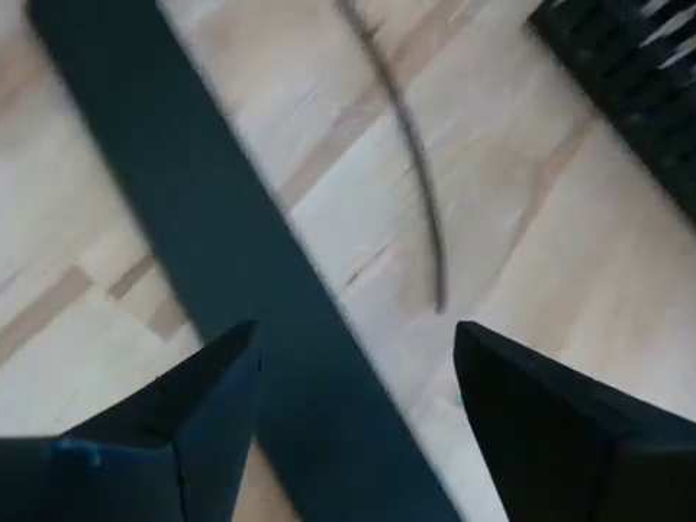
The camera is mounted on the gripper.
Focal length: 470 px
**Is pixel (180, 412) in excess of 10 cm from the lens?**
no

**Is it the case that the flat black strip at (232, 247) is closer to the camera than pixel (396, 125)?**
yes

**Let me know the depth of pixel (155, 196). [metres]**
approximately 0.174 m

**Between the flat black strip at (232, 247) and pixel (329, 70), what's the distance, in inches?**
approximately 3.9 in

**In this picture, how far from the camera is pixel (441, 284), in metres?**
approximately 0.203 m

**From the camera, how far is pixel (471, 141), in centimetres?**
approximately 23.1 cm

